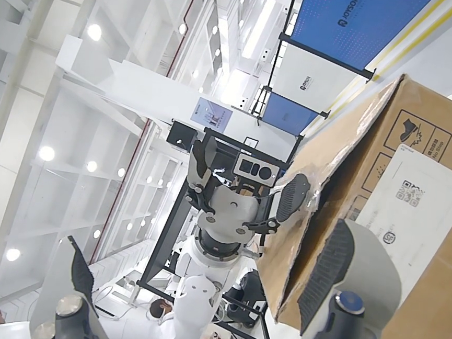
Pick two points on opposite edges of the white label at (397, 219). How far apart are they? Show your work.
True size ≈ 7.3 cm
Edge pixels: (368, 201), (440, 245)
Size in the image = √((440 − 368)² + (245 − 201)²) = 84 px
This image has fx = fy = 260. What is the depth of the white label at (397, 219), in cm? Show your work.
Distance = focal length × true size ÷ size in the image = 260 × 7.3 ÷ 84 = 22.6 cm
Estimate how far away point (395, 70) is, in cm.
210.6
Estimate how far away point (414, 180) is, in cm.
20.5
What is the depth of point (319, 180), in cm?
25.4
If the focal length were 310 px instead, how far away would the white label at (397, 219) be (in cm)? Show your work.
Distance = focal length × true size ÷ size in the image = 310 × 7.3 ÷ 84 = 26.9 cm
